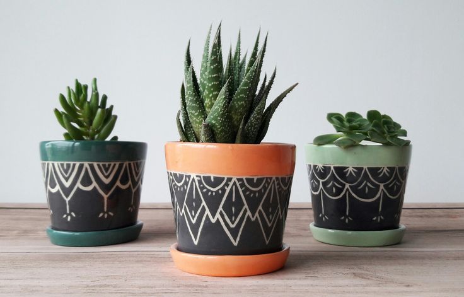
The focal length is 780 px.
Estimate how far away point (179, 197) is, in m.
0.576
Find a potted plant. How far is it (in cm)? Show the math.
Location: (227, 167)
Edges: (220, 25), (231, 275)
Span in pixels = √((231 - 220)² + (275 - 25)²) = 250 px
Actual span ≈ 18.2 cm
Distance = focal length · actual span / span in pixels = 780 · 18.2 / 250 = 56.8 cm
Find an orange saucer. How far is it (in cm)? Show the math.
Location: (229, 262)
Edges: (174, 262), (284, 263)
Span in pixels = √((284 - 174)² + (263 - 262)²) = 110 px
Actual span ≈ 7.9 cm
Distance = focal length · actual span / span in pixels = 780 · 7.9 / 110 = 56.0 cm
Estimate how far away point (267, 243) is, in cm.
57.1
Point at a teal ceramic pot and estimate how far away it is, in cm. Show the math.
Location: (92, 185)
Edges: (46, 188), (142, 180)
Span in pixels = √((142 - 46)² + (188 - 180)²) = 96 px
Actual span ≈ 8.4 cm
Distance = focal length · actual span / span in pixels = 780 · 8.4 / 96 = 68.2 cm
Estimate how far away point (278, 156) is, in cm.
56.7
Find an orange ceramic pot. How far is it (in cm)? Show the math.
Location: (230, 196)
Edges: (171, 195), (289, 197)
Span in pixels = √((289 - 171)² + (197 - 195)²) = 118 px
Actual span ≈ 8.6 cm
Distance = focal length · actual span / span in pixels = 780 · 8.6 / 118 = 56.8 cm
